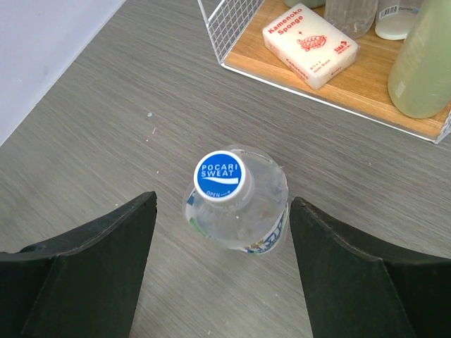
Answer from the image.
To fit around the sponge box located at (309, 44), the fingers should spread 0.073 m.
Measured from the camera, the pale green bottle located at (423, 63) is 0.253 m away.
